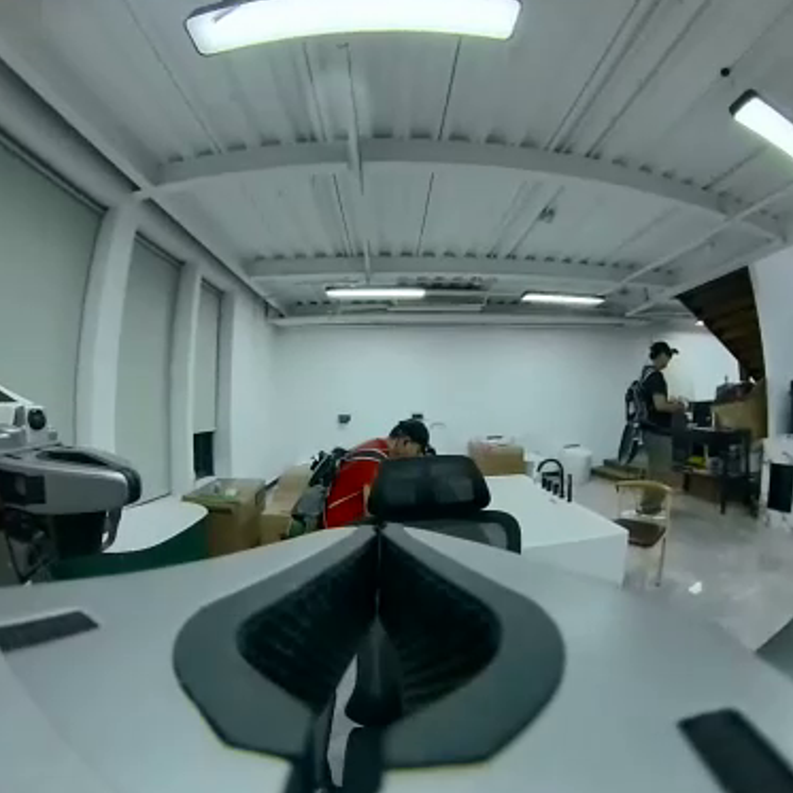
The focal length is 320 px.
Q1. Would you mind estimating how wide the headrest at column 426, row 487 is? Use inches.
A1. 7.2 in

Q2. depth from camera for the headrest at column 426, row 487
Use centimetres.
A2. 94.7 cm

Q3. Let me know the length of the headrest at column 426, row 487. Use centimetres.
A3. 34.0 cm

